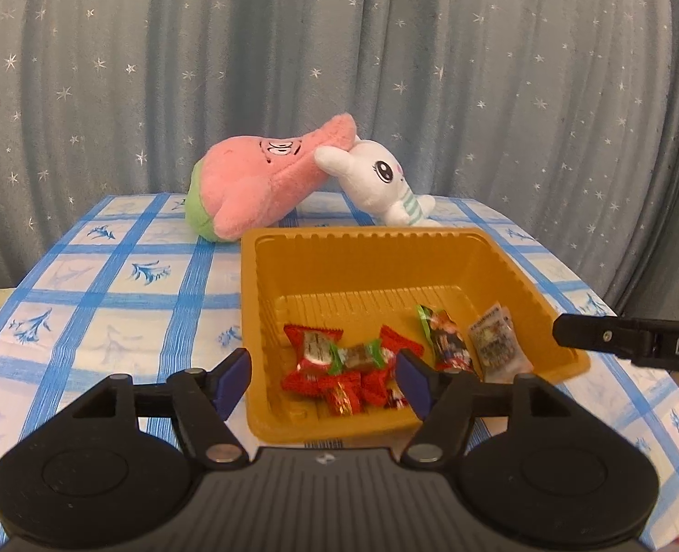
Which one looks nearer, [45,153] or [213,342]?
[213,342]

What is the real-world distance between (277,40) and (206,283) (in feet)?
1.611

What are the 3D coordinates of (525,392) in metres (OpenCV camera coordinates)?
(0.051, 0.032, 0.079)

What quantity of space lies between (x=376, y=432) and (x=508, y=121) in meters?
0.763

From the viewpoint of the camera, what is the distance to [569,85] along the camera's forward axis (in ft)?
1.946

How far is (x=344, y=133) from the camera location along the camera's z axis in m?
0.394

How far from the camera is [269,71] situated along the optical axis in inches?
22.59

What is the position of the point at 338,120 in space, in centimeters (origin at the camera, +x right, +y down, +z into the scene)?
(0.0, -19.1, 39.3)

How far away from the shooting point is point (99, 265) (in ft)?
1.147

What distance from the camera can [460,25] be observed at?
0.540m

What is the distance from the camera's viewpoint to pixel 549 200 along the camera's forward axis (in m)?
0.845

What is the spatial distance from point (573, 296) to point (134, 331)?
21.47 inches

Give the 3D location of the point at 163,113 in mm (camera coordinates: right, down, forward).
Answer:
(-322, -301, 522)

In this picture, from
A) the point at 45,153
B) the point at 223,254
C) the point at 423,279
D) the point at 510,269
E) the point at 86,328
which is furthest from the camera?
the point at 45,153

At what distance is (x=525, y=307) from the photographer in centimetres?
29.5

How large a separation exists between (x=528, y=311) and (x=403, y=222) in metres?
0.187

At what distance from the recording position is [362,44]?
0.509 metres

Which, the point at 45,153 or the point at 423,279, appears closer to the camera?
the point at 423,279

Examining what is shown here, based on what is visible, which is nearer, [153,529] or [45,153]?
[153,529]

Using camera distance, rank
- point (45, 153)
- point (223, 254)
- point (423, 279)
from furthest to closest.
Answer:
point (45, 153) → point (223, 254) → point (423, 279)

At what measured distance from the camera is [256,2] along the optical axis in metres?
0.475

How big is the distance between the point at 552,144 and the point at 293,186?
2.191 feet

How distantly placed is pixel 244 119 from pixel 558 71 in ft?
2.377
